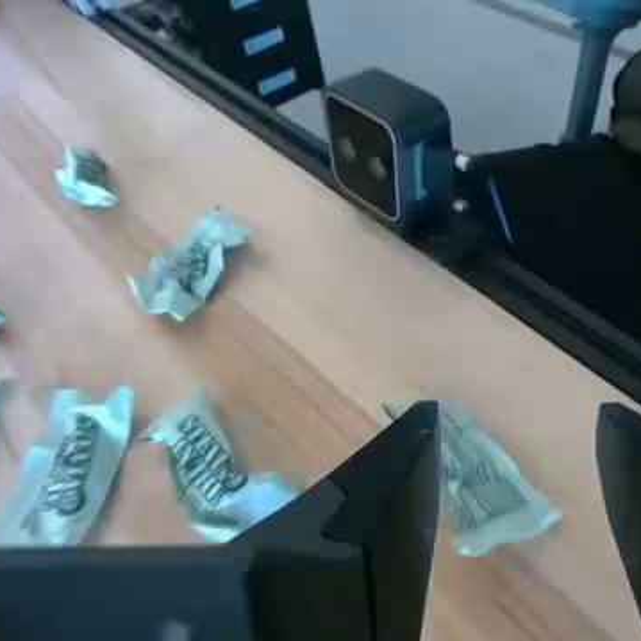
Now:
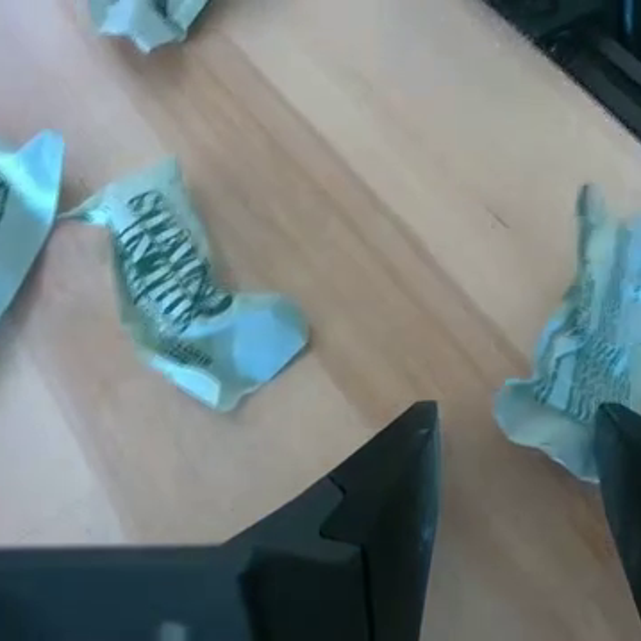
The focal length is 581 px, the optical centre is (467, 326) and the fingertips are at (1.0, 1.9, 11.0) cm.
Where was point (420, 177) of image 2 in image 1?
[368, 373]
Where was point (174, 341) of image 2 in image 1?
[211, 512]
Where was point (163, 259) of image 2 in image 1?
[201, 459]
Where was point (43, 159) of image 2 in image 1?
[121, 405]
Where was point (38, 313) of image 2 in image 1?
[121, 507]
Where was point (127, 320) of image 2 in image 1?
[180, 503]
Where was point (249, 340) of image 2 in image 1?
[258, 503]
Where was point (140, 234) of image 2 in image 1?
[185, 445]
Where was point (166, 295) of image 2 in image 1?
[205, 482]
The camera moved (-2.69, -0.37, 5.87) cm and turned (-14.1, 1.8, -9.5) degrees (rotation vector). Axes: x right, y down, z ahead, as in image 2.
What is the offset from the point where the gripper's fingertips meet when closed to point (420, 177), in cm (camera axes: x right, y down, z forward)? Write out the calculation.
Same point in image 1: (368, 373)
Lens distortion: small
Corrected for the turn = (368, 373) rotated by (14.1, -1.8, 9.5) degrees = (353, 210)
Parallax in x = 353 - 420 = -67 px
Pixels from centre = 353 - 467 = -114 px
Depth = (focal length × move right - pixels from centre × move ahead) / parallax = (581 × (-2.69) - (-114) × 5.87) / (-67) = (-1562.89 - (-669.18)) / (-67) = -893.71 / (-67) = 13.3 cm
Right of the camera = (x - centre x) × depth / focal length = (420 - 467) × 13.3 / 581 = -1.1 cm
Down from the camera = (y - centre y) × depth / focal length = (177 - 326) × 13.3 / 581 = -3.4 cm
From the fingertips = (right, down, depth) - fingertips = (-1.1, -3.4, 13.3) - (1.0, 1.9, 11.0) = (-2.1, -5.3, 2.3) cm
Would closing now pinch that exact spot? no
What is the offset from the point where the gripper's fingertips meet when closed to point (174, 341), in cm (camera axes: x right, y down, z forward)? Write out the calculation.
Same point in image 1: (211, 512)
Lens distortion: small, but the parallax is too slight for a reliable depth
Estimated depth ≈ 10.6 cm
Right of the camera = (x - centre x) × depth / focal length = (174 - 467) × 10.6 / 581 = -5.3 cm
Down from the camera = (y - centre y) × depth / focal length = (341 - 326) × 10.6 / 581 = 0.3 cm
From the fingertips = (right, down, depth) - fingertips = (-5.3, 0.3, 10.6) - (1.0, 1.9, 11.0) = (-6.3, -1.6, -0.4) cm
Would closing now pinch that exact spot? no
